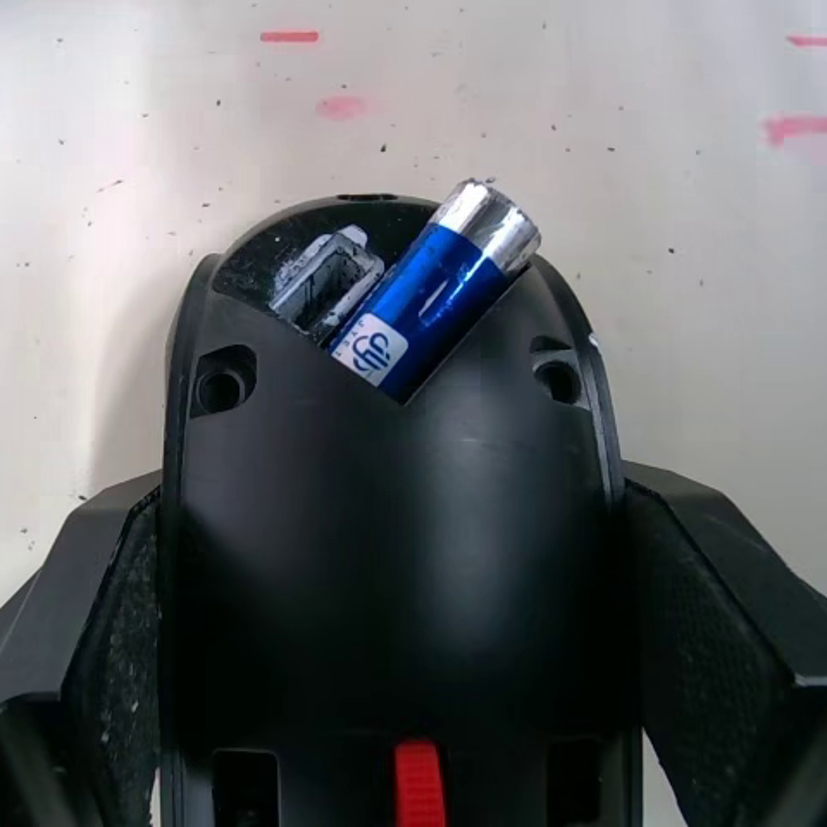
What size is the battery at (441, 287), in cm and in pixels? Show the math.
Real span: about 3.0 cm
Edges: (368, 380), (511, 201)
Span in pixels = sqrt((511 - 368)^2 + (380 - 201)^2) = 229 px
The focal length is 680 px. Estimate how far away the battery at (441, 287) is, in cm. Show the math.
Distance = focal length * real span / span in pixels = 680 * 3.0 / 229 = 8.9 cm
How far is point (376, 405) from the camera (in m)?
0.083
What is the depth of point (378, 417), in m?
0.082
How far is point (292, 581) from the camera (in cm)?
7.7
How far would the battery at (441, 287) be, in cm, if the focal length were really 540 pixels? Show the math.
Distance = focal length * real span / span in pixels = 540 * 3.0 / 229 = 7.1 cm
